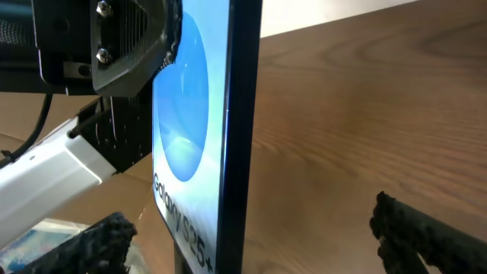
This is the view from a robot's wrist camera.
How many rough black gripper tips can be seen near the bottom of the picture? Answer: Two
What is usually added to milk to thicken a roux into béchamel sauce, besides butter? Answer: Flour
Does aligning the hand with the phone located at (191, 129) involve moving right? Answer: No
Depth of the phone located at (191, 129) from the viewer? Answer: 8 centimetres
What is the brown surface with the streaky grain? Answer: A wooden tabletop
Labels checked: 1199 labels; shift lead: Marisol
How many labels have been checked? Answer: 1199 labels have been checked.
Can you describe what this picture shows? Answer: A tall, slim item with black sides and a pale blue face marked Galaxy S25+ stands out in front of a brown wood-grain surface, with black and white gripper parts around it.
